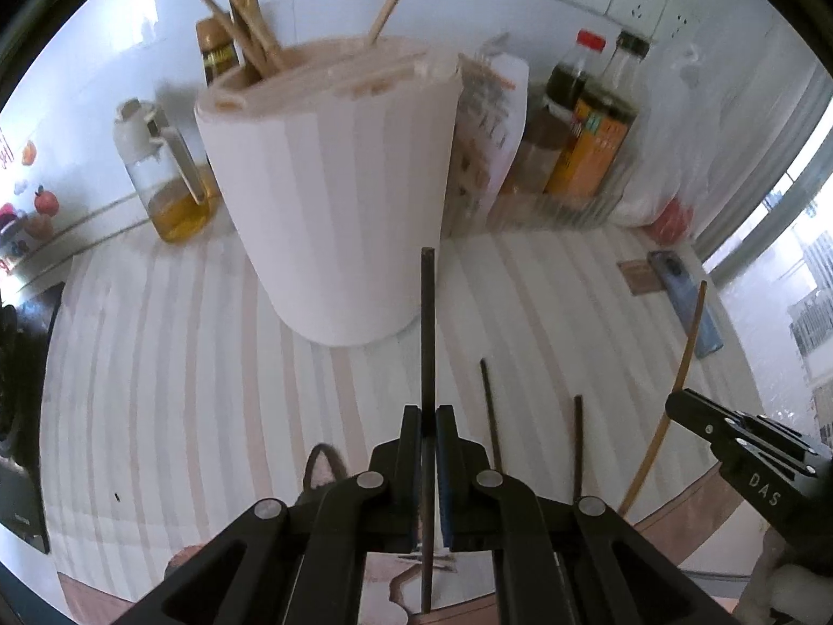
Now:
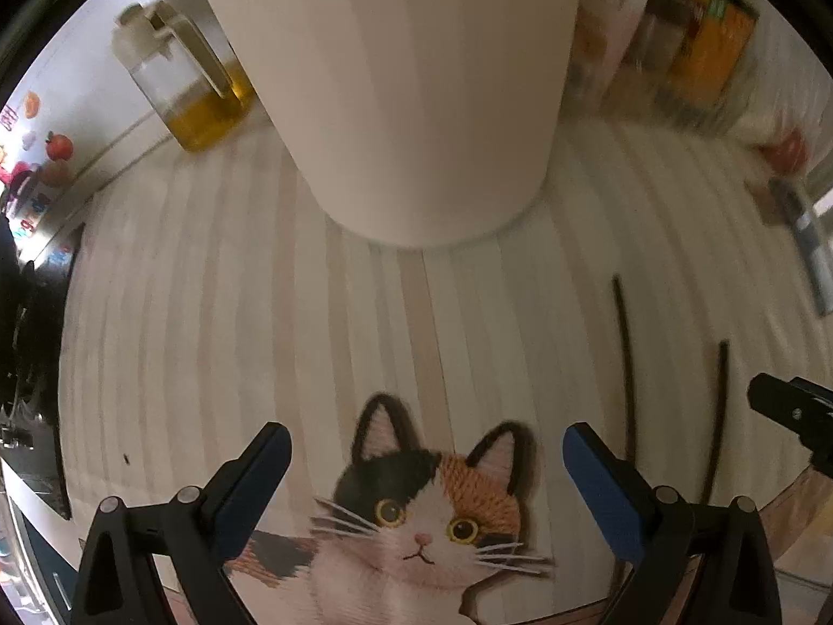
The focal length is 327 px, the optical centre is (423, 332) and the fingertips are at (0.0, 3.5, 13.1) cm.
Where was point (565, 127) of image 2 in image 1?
[457, 241]
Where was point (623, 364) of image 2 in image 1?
[489, 423]
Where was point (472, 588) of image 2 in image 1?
[396, 579]
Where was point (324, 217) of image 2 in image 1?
[279, 319]
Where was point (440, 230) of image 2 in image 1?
[357, 333]
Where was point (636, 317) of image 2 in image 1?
[499, 386]
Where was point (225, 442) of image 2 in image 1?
[206, 481]
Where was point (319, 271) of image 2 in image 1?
[276, 358]
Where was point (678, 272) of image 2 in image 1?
[538, 349]
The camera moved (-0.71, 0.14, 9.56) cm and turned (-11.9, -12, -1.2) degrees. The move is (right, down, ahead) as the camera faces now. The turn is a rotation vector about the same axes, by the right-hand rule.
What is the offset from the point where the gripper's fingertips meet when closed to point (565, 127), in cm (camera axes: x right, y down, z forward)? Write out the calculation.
In image 1: (457, 241)
Lens distortion: too large to triangulate
Depth ≈ 21.0 cm
Right of the camera ≈ 11.6 cm
Down from the camera ≈ -16.7 cm
Offset = (right, down, depth) - fingertips = (11.6, -16.7, 21.0) - (0.0, 3.5, 13.1) = (11.6, -20.2, 7.9) cm
Is that point where the fingertips would close? no
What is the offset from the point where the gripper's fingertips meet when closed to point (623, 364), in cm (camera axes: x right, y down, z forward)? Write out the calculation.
In image 1: (489, 423)
Lens distortion: too large to triangulate
Depth ≈ 16.8 cm
Right of the camera ≈ 11.9 cm
Down from the camera ≈ 1.9 cm
Offset = (right, down, depth) - fingertips = (11.9, 1.9, 16.8) - (0.0, 3.5, 13.1) = (11.9, -1.6, 3.7) cm
Is that point where the fingertips would close? no
